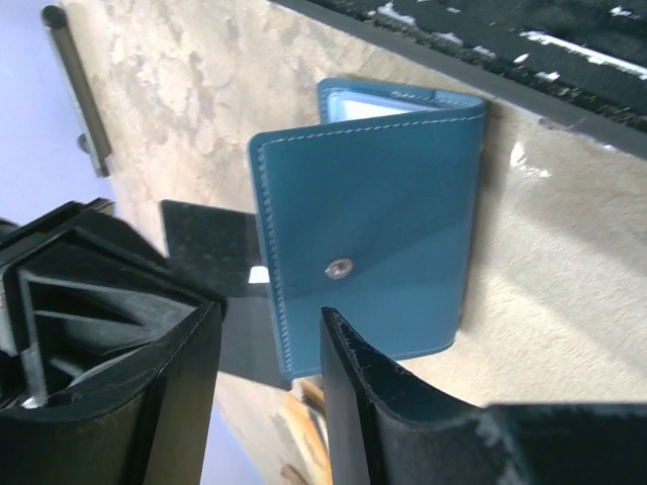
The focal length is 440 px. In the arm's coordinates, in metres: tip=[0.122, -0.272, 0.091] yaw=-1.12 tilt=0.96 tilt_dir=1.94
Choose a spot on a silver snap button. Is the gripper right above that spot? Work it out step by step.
Silver snap button: at (341, 267)
Where the gripper would land: (319, 290)
Gap right in the image ≈ 0.000 m
Gap up in the image ≈ 0.007 m
Image right, in the arm's axes = (cos(yaw), sin(yaw)) = (cos(-1.12), sin(-1.12)) = (0.436, -0.900)
Image up, in the arm's axes = (-sin(yaw), cos(yaw)) = (0.900, 0.436)
Move = gap right · image right + gap up · image up = 0.000 · (0.436, -0.900) + 0.007 · (0.900, 0.436) = (0.006, 0.003) m
Goal = tip + move = (0.122, -0.272) + (0.006, 0.003) = (0.128, -0.269) m
Distance to move = √(0.006² + 0.003²) = 0.007 m
Lined up (within 0.02 m)? 0.007 < 0.02, so yes
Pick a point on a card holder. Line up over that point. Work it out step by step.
Card holder: at (365, 179)
Where the gripper would land: (319, 290)
Gap right in the image ≈ -0.005 m (as if seen from straight overhead; perspective puts the point's pixel right of the landing spot)
Gap up in the image ≈ 0.038 m
Image right, in the arm's axes = (cos(yaw), sin(yaw)) = (cos(-1.12), sin(-1.12)) = (0.436, -0.900)
Image up, in the arm's axes = (-sin(yaw), cos(yaw)) = (0.900, 0.436)
Move = gap right · image right + gap up · image up = -0.005 · (0.436, -0.900) + 0.038 · (0.900, 0.436) = (0.032, 0.021) m
Goal = tip + move = (0.122, -0.272) + (0.032, 0.021) = (0.154, -0.251) m
Distance to move = √(0.032² + 0.021²) = 0.038 m
Lined up before the move (within 0.02 m)? 0.038 ≥ 0.02, so no
